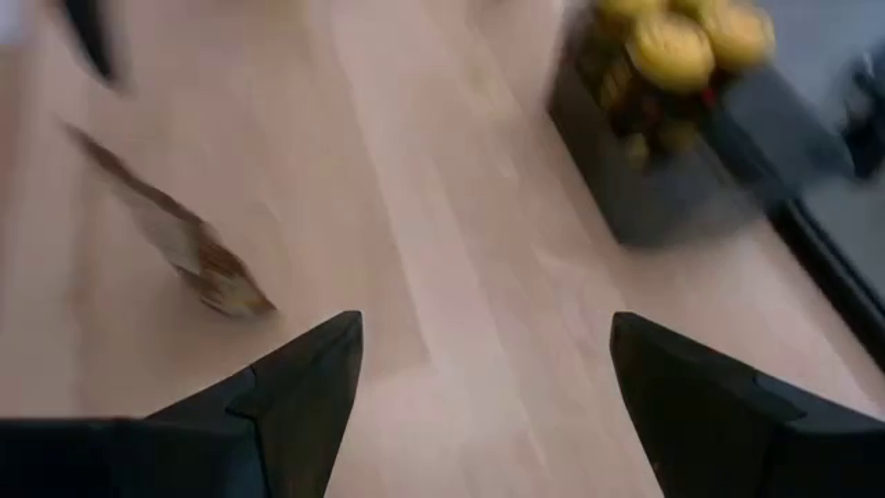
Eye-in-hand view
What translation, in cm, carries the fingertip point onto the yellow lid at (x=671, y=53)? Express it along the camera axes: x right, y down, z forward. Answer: (12.6, -13.8, 16.0)
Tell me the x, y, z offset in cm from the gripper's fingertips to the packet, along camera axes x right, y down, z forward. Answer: (-13.4, -2.8, 9.6)
